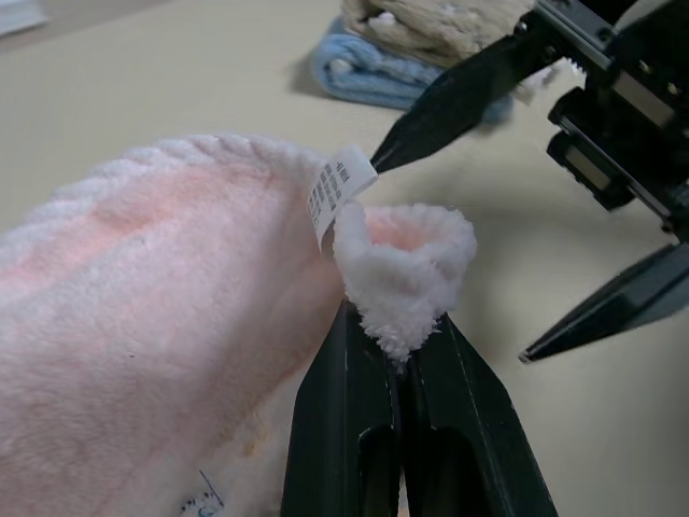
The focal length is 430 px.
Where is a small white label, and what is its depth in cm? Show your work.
Pixel: (339, 192)
Edges: (311, 216), (364, 154)
Size in pixels = sqrt((364 - 311)^2 + (216 - 154)^2) = 82 px
Actual size ≈ 1.9 cm
Depth = focal length * actual size / size in pixels = 430 * 1.9 / 82 = 10.0 cm
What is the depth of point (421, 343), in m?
0.068
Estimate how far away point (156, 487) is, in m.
0.101
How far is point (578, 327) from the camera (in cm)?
11.4
